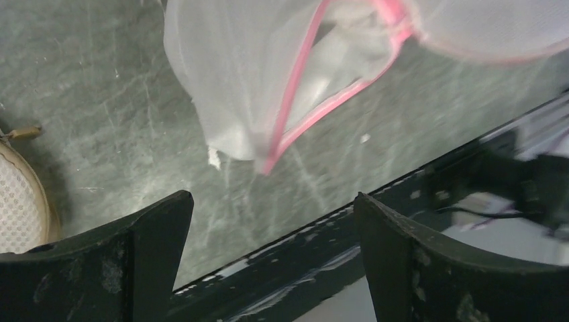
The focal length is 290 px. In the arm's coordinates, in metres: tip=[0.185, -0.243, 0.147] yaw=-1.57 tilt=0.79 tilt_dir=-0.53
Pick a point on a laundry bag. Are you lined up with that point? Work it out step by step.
Laundry bag: at (325, 50)
Where the gripper would land if lowered straight down: (211, 151)
Error right in the image ≈ 0.097 m
Error up in the image ≈ 0.091 m
Image right, in the arm's axes = (cos(yaw), sin(yaw)) = (cos(-1.57), sin(-1.57)) = (0.001, -1.000)
Image up, in the arm's axes = (-sin(yaw), cos(yaw)) = (1.000, 0.001)
Move = error right × image right + error up × image up = 0.097 × (0.001, -1.000) + 0.091 × (1.000, 0.001) = (0.091, -0.097) m
Goal = tip + move = (0.185, -0.243) + (0.091, -0.097) = (0.276, -0.340) m
Distance to move = √(0.091² + (-0.097)²) = 0.133 m
Lined up (within 0.02 m)? 0.133 ≥ 0.02, so no
